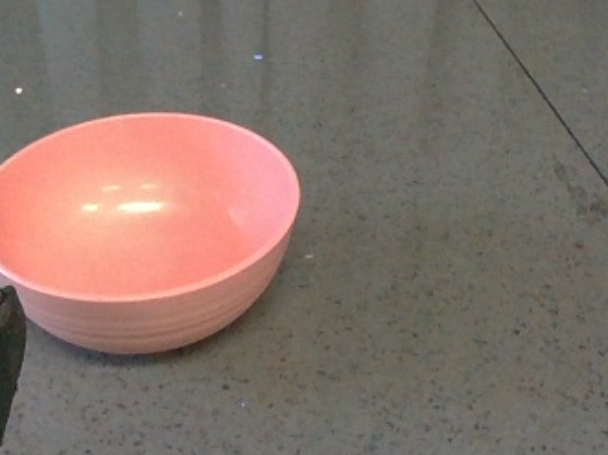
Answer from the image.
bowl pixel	(137, 229)
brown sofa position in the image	Brown sofa not visible.
